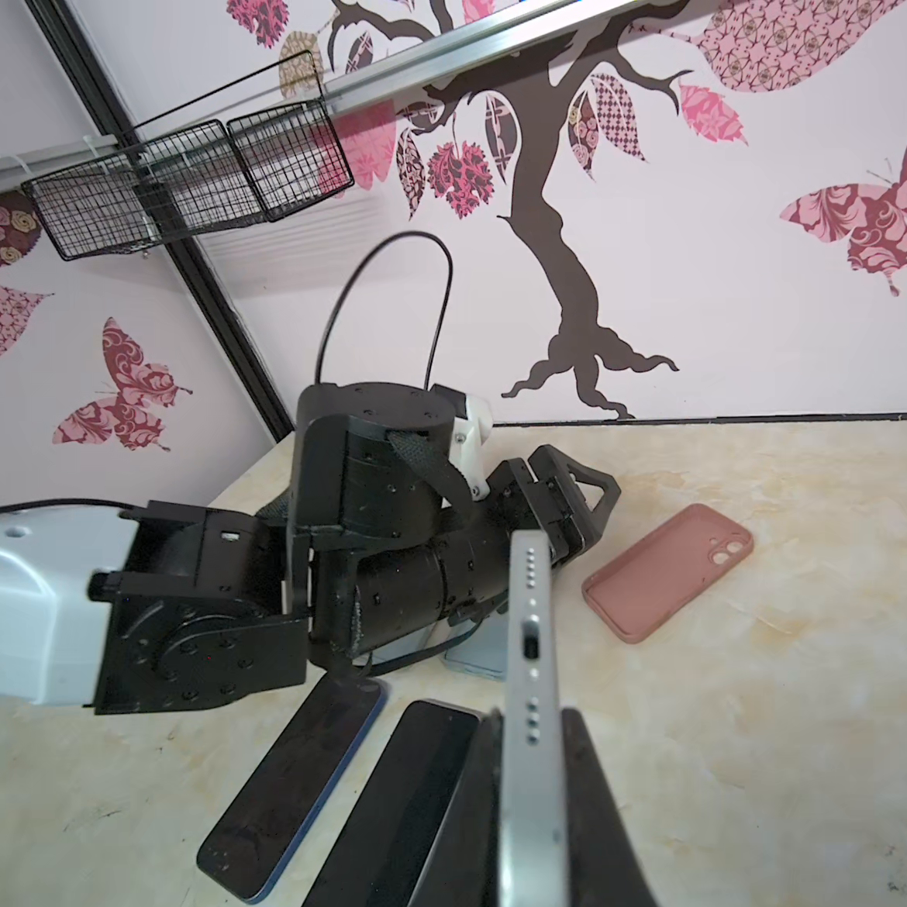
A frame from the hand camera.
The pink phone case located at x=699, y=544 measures 0.073 meters across.
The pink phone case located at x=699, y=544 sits 0.479 meters from the camera.
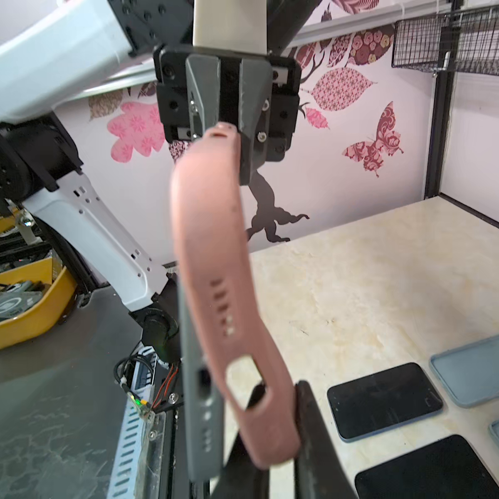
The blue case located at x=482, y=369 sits 0.407 meters from the camera.
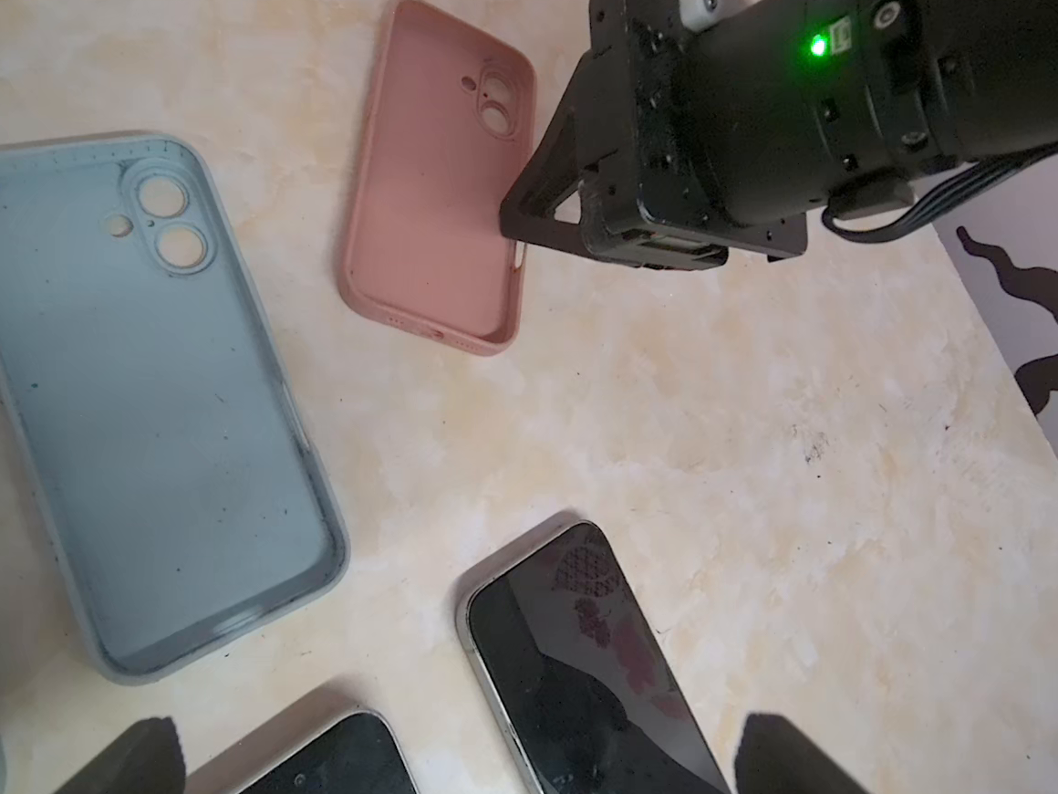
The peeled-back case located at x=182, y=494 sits 0.183 meters from the camera.
